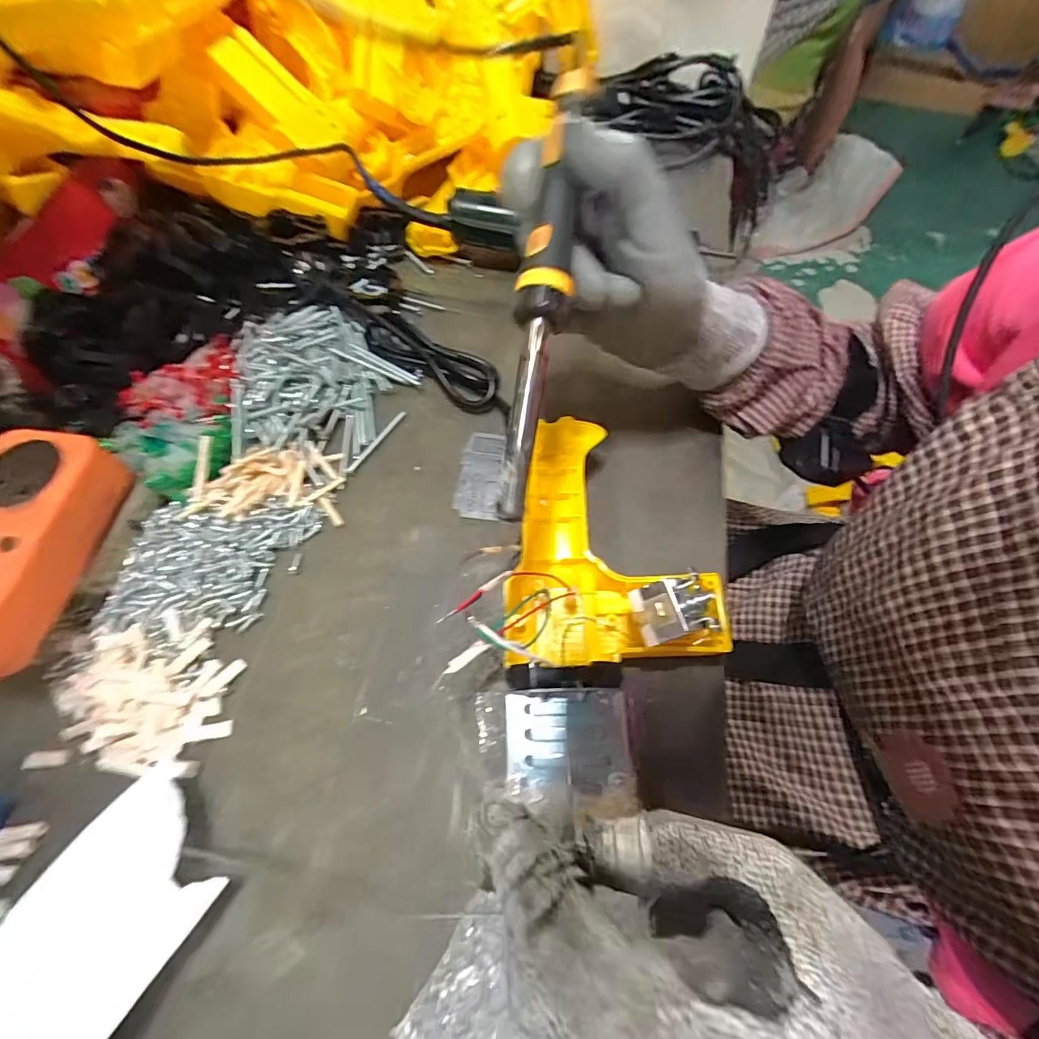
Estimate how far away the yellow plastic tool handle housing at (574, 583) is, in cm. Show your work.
Edges: (573, 417), (573, 668)
Actual size ≈ 14.7 cm
Apparent size = 668 − 417 = 251 px
Focal length ≈ 460 px
Depth = focal length × actual size ÷ apparent size = 460 × 14.7 ÷ 251 = 26.9 cm
